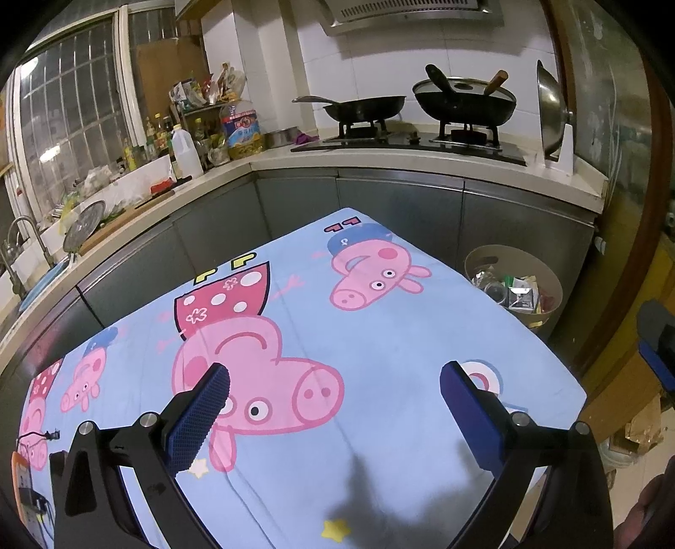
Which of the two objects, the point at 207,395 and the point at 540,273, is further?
the point at 540,273

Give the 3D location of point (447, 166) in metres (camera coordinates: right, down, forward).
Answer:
(0.277, -0.298, 0.529)

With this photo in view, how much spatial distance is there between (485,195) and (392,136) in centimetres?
43.8

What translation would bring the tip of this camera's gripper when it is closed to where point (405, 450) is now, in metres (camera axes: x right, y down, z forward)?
(0.073, 0.126, 0.087)

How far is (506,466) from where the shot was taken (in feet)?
0.15

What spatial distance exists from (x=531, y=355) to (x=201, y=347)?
467mm

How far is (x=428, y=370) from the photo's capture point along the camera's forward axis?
0.28 meters

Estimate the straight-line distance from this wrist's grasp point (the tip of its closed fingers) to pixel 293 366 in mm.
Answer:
196

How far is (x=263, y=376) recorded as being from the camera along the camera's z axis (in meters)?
0.30

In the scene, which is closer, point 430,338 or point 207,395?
point 207,395

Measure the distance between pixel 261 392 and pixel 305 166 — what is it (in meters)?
0.71

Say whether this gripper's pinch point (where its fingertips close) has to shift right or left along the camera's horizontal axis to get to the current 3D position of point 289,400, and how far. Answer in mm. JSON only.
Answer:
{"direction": "left", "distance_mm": 49}

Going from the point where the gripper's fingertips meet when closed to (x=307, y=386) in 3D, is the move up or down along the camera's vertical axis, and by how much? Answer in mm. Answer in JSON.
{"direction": "down", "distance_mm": 78}

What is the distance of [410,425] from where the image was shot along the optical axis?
23.7 centimetres

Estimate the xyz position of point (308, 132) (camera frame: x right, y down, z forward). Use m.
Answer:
(-0.131, -0.833, 1.185)

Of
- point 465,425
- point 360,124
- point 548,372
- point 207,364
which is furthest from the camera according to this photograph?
point 360,124

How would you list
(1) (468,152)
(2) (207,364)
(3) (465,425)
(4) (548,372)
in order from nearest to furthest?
1. (3) (465,425)
2. (4) (548,372)
3. (2) (207,364)
4. (1) (468,152)

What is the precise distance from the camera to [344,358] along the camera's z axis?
0.31 m

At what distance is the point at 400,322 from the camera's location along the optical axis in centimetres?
33.9

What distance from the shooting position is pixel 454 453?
0.20 m

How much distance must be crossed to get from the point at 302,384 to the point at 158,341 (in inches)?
11.03

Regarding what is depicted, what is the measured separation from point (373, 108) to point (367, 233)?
21.04 inches

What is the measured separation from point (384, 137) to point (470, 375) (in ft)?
2.48

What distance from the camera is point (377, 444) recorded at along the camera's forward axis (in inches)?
8.93

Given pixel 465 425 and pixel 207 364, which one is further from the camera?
pixel 207 364

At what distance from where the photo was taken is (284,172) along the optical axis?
84.3 cm

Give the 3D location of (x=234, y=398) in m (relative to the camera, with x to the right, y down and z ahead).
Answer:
(-0.121, 0.133, 0.284)
